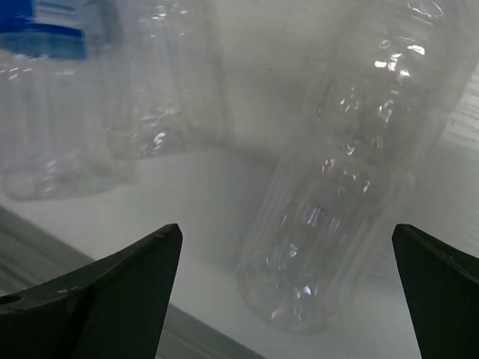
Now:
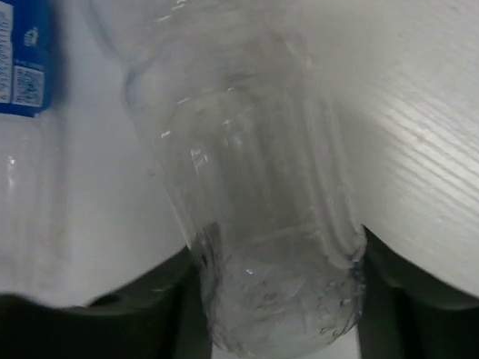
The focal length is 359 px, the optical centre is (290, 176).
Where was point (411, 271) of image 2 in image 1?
on the gripper
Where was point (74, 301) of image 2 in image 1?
[154, 180]
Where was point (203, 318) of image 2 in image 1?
on the gripper
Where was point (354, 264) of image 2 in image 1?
on the gripper
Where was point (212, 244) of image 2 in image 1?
on the gripper
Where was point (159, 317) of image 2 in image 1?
on the gripper
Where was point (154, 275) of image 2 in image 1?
on the gripper
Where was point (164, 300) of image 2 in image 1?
on the gripper
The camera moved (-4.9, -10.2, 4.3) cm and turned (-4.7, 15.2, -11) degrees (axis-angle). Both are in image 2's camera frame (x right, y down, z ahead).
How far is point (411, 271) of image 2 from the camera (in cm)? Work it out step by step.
Match in image 1: it moves with the camera, so can't triangulate
Estimated depth ≈ 9.3 cm
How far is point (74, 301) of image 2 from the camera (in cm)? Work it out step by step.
Match in image 1: (154, 180)
Lens distortion: small
With the camera's turn undone = (154, 180) rotated by (4.7, -15.2, 11) degrees = (34, 108)
Disparity in y = 108 - 301 = -193 px
Pixels from centre = 108 - 176 = -68 px
Depth = (focal length × move down - pixels from centre × move ahead) / disparity = (359 × (-10.2) - (-68) × 4.3) / (-193) = (-3661.8 - (-292.4)) / (-193) = -3369.4 / (-193) = 17.5 cm
